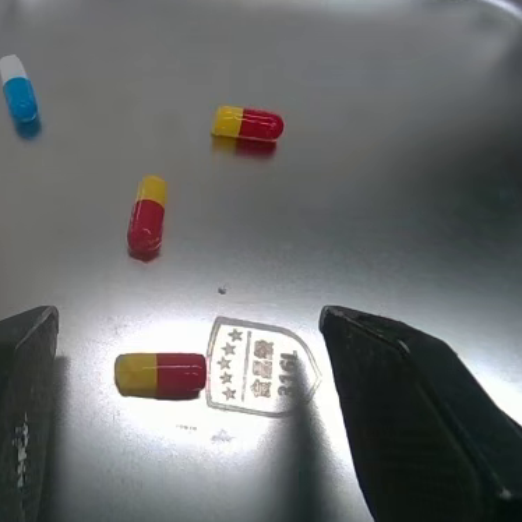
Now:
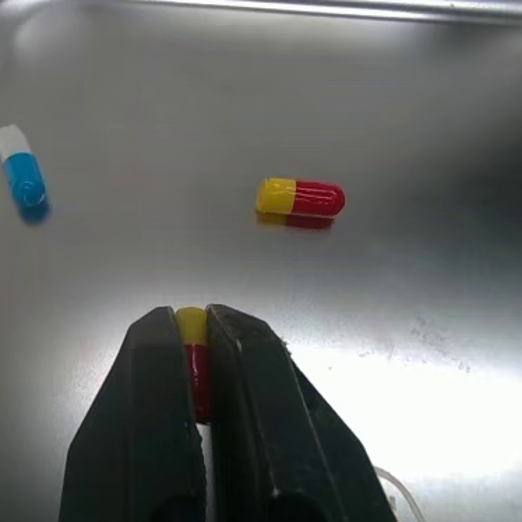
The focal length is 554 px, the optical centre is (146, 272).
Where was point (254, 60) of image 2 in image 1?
[224, 14]
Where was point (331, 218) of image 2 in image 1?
[273, 142]
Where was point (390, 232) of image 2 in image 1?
[321, 156]
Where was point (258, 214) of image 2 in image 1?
[213, 136]
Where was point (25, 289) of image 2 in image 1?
[16, 186]
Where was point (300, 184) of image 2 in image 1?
[247, 112]
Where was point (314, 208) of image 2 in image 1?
[258, 132]
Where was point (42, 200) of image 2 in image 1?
[35, 117]
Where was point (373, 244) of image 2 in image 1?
[306, 165]
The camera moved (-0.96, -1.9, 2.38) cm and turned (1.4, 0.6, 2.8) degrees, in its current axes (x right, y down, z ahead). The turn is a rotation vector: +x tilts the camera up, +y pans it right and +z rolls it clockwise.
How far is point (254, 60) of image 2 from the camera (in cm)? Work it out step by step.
Same point in image 1: (224, 14)
Lens distortion: small
Without the rotation = (224, 14) rotated by (-1.4, -0.6, -2.8) degrees = (205, 27)
Disparity in x = 205 - 254 = -49 px
Pixels from centre = 205 - 146 = 59 px
Depth = (focal length * move right - pixels from centre * move ahead) / disparity = (554 * (-0.96) - 59 * 2.38) / (-49) = (-531.84 - 140.42) / (-49) = -672.26 / (-49) = 13.7 cm
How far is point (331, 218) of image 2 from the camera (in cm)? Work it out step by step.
Same point in image 1: (273, 142)
Lens distortion: small
Without the rotation = (273, 142) rotated by (-1.4, -0.6, -2.8) degrees = (260, 151)
Disparity in x = 260 - 331 = -71 px
Pixels from centre = 260 - 146 = 114 px
Depth = (focal length * move right - pixels from centre * move ahead) / disparity = (554 * (-0.96) - 114 * 2.38) / (-71) = (-531.84 - 271.32) / (-71) = -803.16 / (-71) = 11.3 cm
